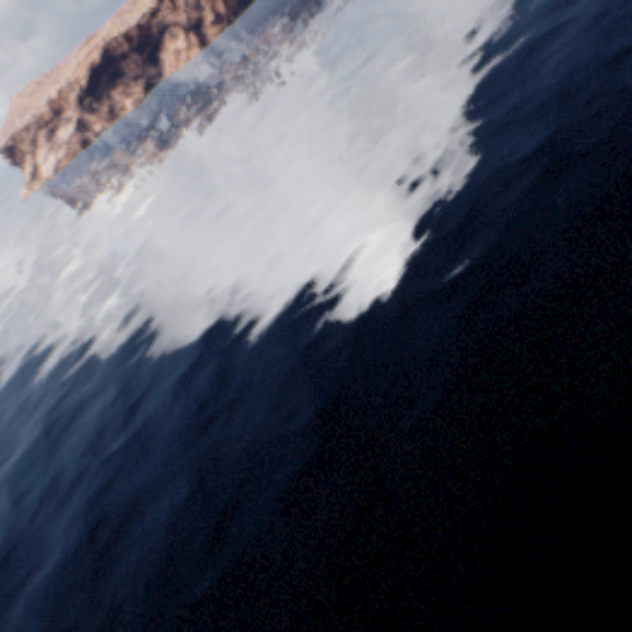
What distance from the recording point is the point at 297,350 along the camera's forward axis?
47016 mm

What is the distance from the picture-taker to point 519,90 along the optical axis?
164ft

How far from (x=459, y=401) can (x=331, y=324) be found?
46.8 ft

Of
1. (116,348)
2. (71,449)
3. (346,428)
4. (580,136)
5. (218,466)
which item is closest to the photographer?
(346,428)

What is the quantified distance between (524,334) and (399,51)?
159 feet

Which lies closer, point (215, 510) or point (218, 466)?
point (215, 510)

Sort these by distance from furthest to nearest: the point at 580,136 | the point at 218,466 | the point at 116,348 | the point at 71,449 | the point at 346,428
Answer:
the point at 116,348 > the point at 71,449 > the point at 218,466 > the point at 580,136 > the point at 346,428

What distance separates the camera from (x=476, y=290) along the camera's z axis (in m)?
38.2

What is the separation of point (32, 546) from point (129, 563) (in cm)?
1300

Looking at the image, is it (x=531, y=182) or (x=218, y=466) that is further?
(x=218, y=466)

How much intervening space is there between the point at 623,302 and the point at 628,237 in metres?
4.00

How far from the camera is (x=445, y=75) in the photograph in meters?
61.3

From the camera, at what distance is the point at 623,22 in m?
46.3

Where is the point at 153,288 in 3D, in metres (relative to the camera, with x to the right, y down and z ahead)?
(-14.40, -2.78, 74.83)

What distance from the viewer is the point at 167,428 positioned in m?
52.3

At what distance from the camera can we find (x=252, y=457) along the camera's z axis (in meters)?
42.6

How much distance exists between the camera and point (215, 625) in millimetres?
35370

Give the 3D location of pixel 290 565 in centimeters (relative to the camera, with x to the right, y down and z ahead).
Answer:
(-82, 1066, 3439)

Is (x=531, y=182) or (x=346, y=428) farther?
(x=531, y=182)

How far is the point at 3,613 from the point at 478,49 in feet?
168

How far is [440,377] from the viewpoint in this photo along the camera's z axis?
3561cm

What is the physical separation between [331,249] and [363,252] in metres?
4.08

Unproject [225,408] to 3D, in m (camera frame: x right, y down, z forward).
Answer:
(-5.07, 5.48, 48.51)
